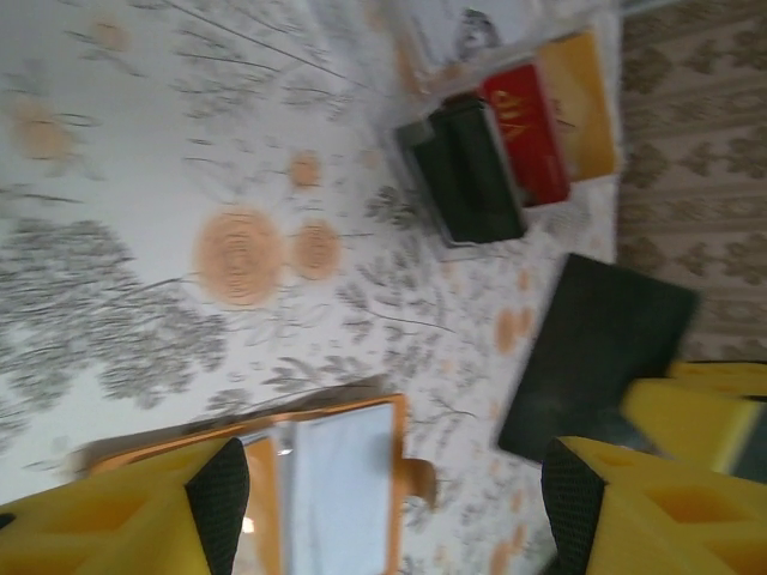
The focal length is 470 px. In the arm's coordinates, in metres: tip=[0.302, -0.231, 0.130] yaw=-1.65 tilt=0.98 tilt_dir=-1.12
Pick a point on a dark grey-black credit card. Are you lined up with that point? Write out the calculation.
Dark grey-black credit card: pixel (592, 352)
Going straight down, the gripper lands at: (140, 384)
Gap right in the image ≈ 0.115 m
Gap up in the image ≈ 0.007 m
Image right, in the arm's axes = (cos(yaw), sin(yaw)) = (cos(-1.65), sin(-1.65)) = (-0.079, -0.997)
Image up, in the arm's axes = (-sin(yaw), cos(yaw)) = (0.997, -0.079)
Move = gap right * image right + gap up * image up = 0.115 * (-0.079, -0.997) + 0.007 * (0.997, -0.079) = (-0.002, -0.115) m
Goal = tip + move = (0.302, -0.231) + (-0.002, -0.115) = (0.300, -0.346) m
Length of the move = sqrt((-0.002)^2 + (-0.115)^2) = 0.115 m
Lined up (within 0.02 m)? 0.115 >= 0.02, so no
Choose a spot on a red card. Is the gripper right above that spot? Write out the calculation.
Red card: pixel (529, 114)
Going straight down, the gripper lands at: (140, 384)
Gap right in the image ≈ 0.171 m
Gap up in the image ≈ 0.124 m
Image right, in the arm's axes = (cos(yaw), sin(yaw)) = (cos(-1.65), sin(-1.65)) = (-0.079, -0.997)
Image up, in the arm's axes = (-sin(yaw), cos(yaw)) = (0.997, -0.079)
Move = gap right * image right + gap up * image up = 0.171 * (-0.079, -0.997) + 0.124 * (0.997, -0.079) = (0.110, -0.180) m
Goal = tip + move = (0.302, -0.231) + (0.110, -0.180) = (0.412, -0.411) m
Length of the move = sqrt(0.110^2 + (-0.180)^2) = 0.211 m
Lined up (within 0.02 m)? 0.211 >= 0.02, so no
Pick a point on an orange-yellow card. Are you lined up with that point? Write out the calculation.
Orange-yellow card: pixel (581, 95)
Going straight down, the gripper lands at: (140, 384)
Gap right in the image ≈ 0.195 m
Gap up in the image ≈ 0.136 m
Image right, in the arm's axes = (cos(yaw), sin(yaw)) = (cos(-1.65), sin(-1.65)) = (-0.079, -0.997)
Image up, in the arm's axes = (-sin(yaw), cos(yaw)) = (0.997, -0.079)
Move = gap right * image right + gap up * image up = 0.195 * (-0.079, -0.997) + 0.136 * (0.997, -0.079) = (0.120, -0.205) m
Goal = tip + move = (0.302, -0.231) + (0.120, -0.205) = (0.422, -0.436) m
Length of the move = sqrt(0.120^2 + (-0.205)^2) = 0.238 m
Lined up (within 0.02 m)? 0.238 >= 0.02, so no
